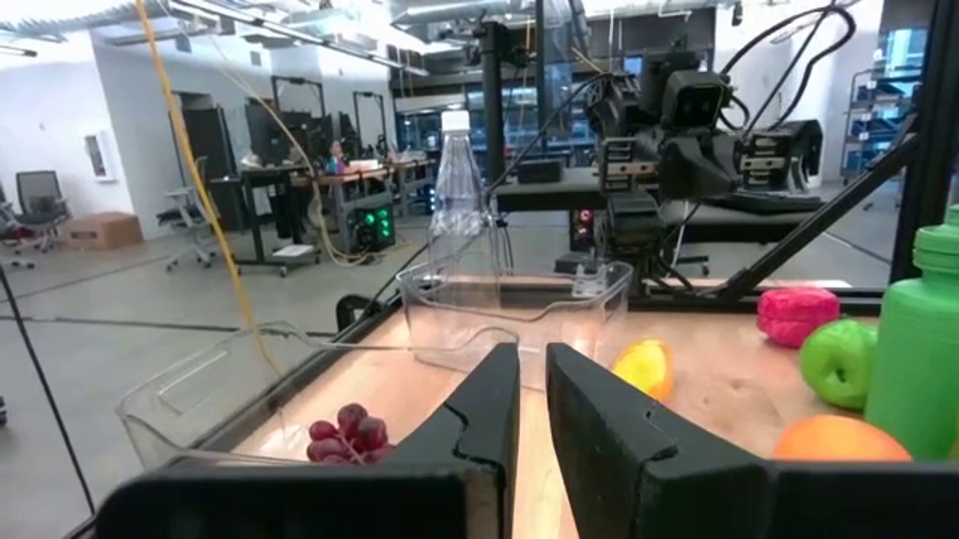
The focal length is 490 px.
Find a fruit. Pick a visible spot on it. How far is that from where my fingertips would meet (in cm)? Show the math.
Where the fingertips would meet: at (528, 359), depth: about 11.0 cm
Fruit: at (642, 367), depth: about 44.9 cm
Ahead = object depth - fingertip depth = 44.9 - 11.0 = 33.9 cm
Right of the fingertips: about 13.7 cm
Down from the fingertips: about 6.7 cm
Straight-line distance = sqrt(ahead^2 + right^2 + down^2) = sqrt(33.9^2 + 13.7^2 + 6.7^2) = 37.2 cm
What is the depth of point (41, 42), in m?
4.532
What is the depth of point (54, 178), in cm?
480.3
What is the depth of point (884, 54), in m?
4.584
